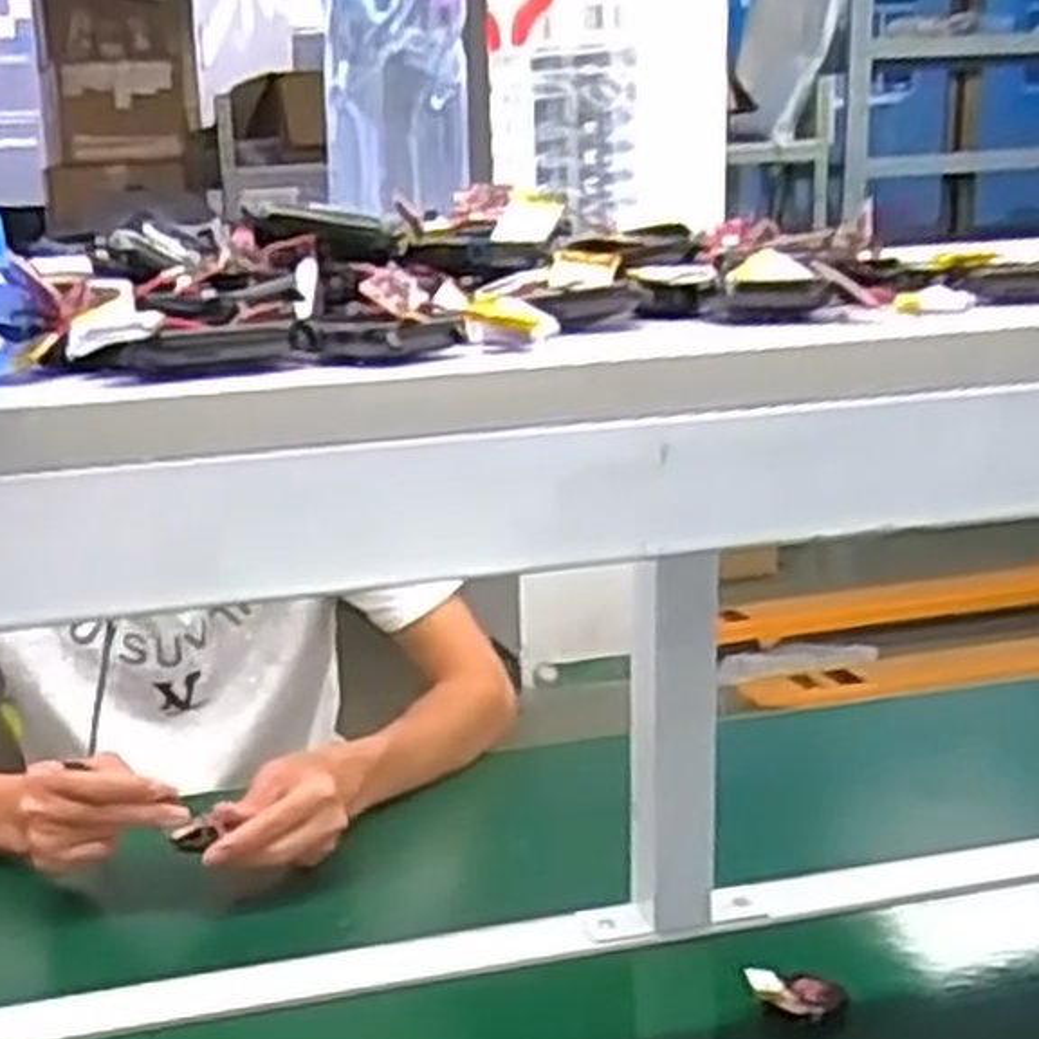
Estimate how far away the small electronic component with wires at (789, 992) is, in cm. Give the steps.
Endpoints: (745, 983), (848, 1000)
Physical size ≈ 6.0 cm
Size in pixels = √((848 − 745)² + (1000 − 983)²) = 104 px
Focal length ≈ 1400 px
Distance = focal length × physical size ÷ size in pixels = 1400 × 6.0 ÷ 104 = 80.8 cm
